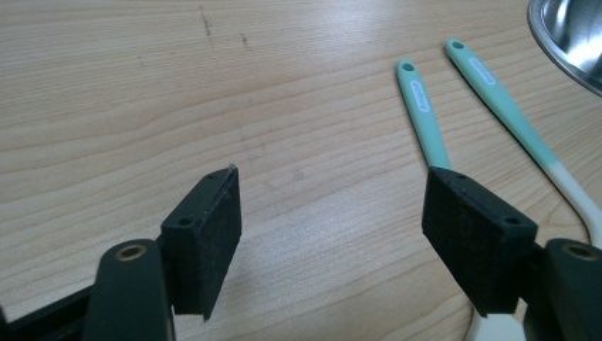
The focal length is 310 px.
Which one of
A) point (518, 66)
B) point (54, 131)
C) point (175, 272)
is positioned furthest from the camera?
point (518, 66)

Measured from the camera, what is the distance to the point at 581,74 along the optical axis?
0.218m

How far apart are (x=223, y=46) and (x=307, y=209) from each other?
0.388 feet

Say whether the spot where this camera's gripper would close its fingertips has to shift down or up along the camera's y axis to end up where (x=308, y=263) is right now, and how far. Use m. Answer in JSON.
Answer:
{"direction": "down", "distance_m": 0.034}

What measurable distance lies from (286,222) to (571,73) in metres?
0.234

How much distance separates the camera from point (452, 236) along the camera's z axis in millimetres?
87

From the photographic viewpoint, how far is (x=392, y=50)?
0.688ft

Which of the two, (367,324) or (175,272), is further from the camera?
(367,324)

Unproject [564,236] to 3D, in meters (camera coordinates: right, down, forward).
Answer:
(0.137, 0.034, 0.159)

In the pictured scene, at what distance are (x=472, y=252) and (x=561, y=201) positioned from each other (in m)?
0.135

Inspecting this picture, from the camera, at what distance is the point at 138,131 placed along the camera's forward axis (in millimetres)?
159

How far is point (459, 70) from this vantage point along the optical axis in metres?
0.209

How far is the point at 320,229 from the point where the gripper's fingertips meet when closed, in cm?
3.8

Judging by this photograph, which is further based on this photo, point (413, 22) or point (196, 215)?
point (413, 22)

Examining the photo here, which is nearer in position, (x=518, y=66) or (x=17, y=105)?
(x=17, y=105)

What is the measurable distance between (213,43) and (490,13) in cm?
21.7

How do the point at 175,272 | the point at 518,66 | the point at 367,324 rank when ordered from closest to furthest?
the point at 175,272 < the point at 367,324 < the point at 518,66

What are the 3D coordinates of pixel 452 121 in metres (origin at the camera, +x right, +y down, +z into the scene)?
(0.092, -0.030, 0.187)

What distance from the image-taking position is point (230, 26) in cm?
20.2

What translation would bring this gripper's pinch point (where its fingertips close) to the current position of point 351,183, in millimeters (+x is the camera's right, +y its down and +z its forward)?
(16, -1, 46)

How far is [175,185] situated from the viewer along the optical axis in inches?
5.84

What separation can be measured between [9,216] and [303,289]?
0.433 feet

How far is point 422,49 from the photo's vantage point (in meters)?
0.215

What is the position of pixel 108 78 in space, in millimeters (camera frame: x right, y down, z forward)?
(-109, -52, 172)

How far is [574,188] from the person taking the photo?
0.553 feet

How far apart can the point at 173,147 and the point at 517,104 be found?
214mm

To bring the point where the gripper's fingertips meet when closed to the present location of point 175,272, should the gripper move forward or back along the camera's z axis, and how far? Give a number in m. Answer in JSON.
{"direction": "back", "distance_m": 0.046}
